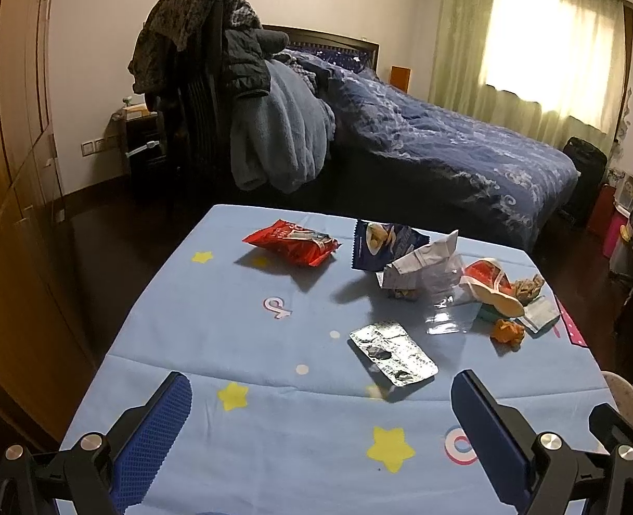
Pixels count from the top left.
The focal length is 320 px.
Order the red snack bag at (293, 240) and the orange crumpled scrap at (506, 330) by distance to the camera: which is closest?
=> the orange crumpled scrap
depth from camera for the silver blister pack at (392, 351)
=> 0.284 meters
How far back from the lens is the surface at (428, 42)?
=> 2.896 meters
What's the range from the camera to the blue quilt at (455, 149)?
=> 0.824 meters
How long would a straight line from the white crumpled wrapper at (423, 265) to the blue quilt at (455, 149) be?
=> 0.670 meters
How far does the camera sit from the white crumpled wrapper at (423, 265)?
=> 0.315 meters
Is the dark blue snack bag at (383, 242) more in the foreground than the light blue cloth at (272, 444)? Answer yes or no.
=> no
I need to know which of the surface at (128, 241) and the surface at (435, 50) is farther from the camera.
=> the surface at (435, 50)
